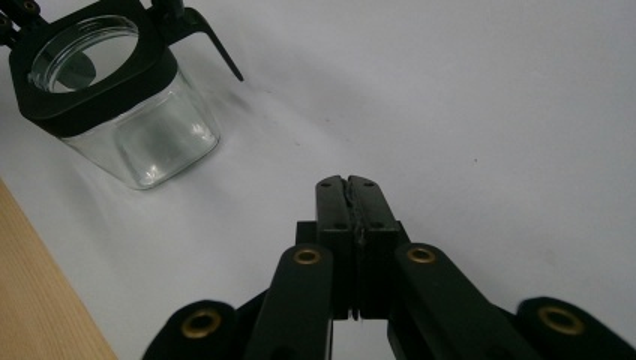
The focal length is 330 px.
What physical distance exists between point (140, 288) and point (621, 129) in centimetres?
31.0

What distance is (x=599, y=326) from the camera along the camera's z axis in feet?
0.173

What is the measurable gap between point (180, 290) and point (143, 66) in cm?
12.2

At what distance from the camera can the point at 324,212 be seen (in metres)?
0.088

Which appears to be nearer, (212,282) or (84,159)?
(212,282)

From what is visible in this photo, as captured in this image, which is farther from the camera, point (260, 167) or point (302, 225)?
point (260, 167)

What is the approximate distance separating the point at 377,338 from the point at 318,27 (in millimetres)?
234

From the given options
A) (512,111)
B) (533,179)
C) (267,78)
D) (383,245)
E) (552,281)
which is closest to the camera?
(383,245)

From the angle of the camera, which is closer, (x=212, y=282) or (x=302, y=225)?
(x=302, y=225)

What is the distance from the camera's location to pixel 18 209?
22.7 cm

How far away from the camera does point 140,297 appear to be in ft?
0.614

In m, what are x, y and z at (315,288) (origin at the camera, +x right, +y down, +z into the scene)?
(0.000, 0.021, 0.061)

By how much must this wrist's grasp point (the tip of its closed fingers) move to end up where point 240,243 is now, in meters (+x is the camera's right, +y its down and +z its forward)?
(-0.055, 0.032, 0.083)

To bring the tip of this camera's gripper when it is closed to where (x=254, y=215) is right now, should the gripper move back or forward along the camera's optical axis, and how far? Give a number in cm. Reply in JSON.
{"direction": "forward", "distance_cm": 9.0}

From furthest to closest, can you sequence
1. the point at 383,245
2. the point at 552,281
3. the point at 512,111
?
the point at 512,111 > the point at 552,281 > the point at 383,245

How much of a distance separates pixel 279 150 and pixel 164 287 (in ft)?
0.357

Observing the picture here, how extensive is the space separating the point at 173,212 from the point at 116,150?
0.051 metres

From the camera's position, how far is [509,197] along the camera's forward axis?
0.191 meters

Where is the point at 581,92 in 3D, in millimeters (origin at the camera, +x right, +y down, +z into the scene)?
(178, -59, 218)

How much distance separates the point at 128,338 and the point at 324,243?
0.530ft

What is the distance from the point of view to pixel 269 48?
26.6 centimetres

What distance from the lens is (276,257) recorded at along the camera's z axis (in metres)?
0.189

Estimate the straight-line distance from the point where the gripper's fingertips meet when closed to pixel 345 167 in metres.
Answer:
0.100

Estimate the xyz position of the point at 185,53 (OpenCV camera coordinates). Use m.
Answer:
(-0.112, -0.107, 0.276)

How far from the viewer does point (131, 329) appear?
0.590 ft

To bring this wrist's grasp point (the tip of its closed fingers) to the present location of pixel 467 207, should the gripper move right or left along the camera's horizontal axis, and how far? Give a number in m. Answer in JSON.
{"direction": "right", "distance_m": 0.079}

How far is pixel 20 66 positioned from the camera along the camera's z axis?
163 millimetres
